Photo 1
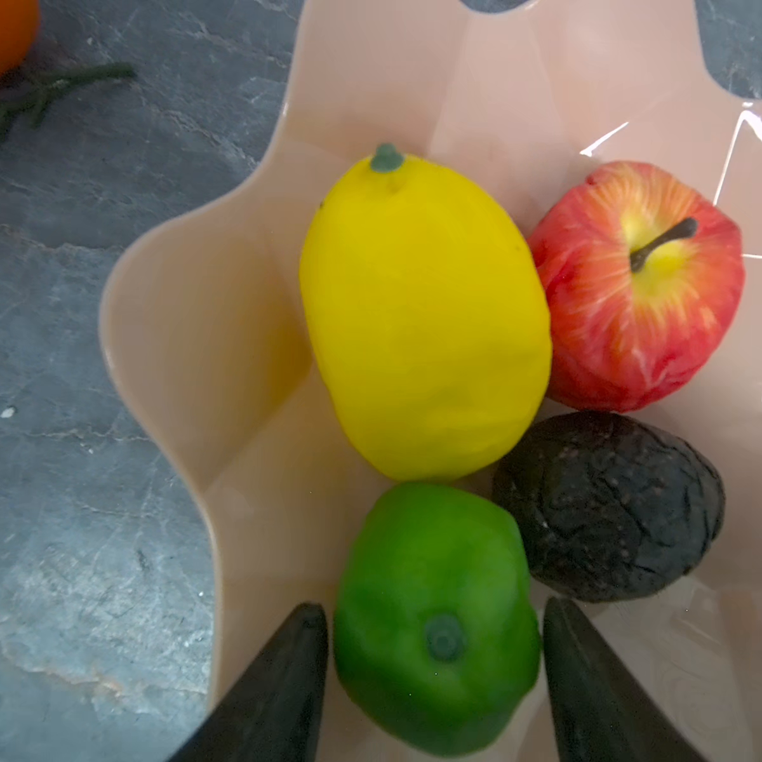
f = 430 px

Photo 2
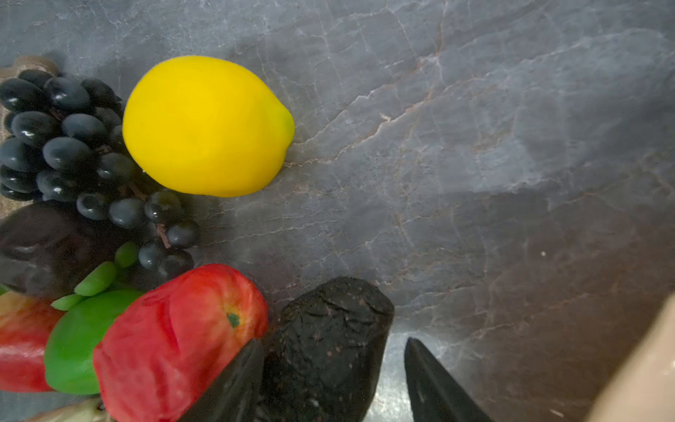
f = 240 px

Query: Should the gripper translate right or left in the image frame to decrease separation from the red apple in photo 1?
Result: right
